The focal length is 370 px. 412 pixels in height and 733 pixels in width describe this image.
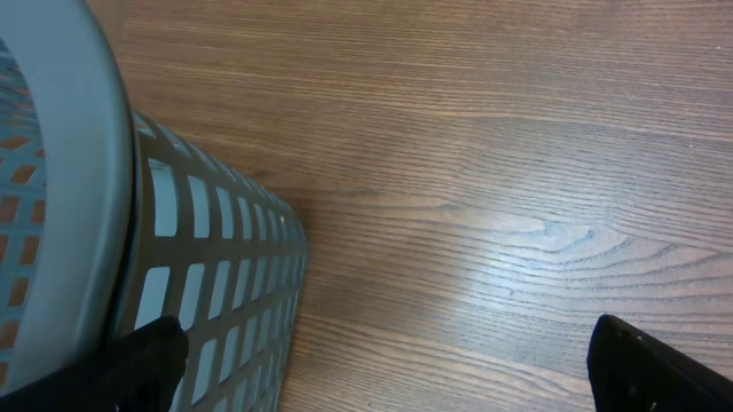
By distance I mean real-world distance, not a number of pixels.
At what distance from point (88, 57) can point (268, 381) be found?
0.858 ft

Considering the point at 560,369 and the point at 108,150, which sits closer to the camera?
the point at 108,150

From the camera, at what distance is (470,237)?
33.1 centimetres

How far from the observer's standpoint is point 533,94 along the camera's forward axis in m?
0.332

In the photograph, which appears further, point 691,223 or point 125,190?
point 691,223

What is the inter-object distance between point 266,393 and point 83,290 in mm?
243

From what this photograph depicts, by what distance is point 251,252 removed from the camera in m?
0.200

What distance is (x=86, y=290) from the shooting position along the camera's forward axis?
7.2 cm

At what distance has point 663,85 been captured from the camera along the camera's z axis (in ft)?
1.027

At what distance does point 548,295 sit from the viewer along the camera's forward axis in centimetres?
31.5

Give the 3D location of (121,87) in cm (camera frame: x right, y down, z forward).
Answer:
(-5.4, -2.6, 8.1)

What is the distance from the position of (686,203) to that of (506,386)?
0.212m

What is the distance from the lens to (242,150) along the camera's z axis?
0.380 m

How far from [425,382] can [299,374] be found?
117 mm

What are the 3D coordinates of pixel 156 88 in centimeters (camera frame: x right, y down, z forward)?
(-23.2, -13.0, 40.6)

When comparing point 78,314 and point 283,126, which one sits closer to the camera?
point 78,314

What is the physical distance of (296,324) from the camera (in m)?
0.352
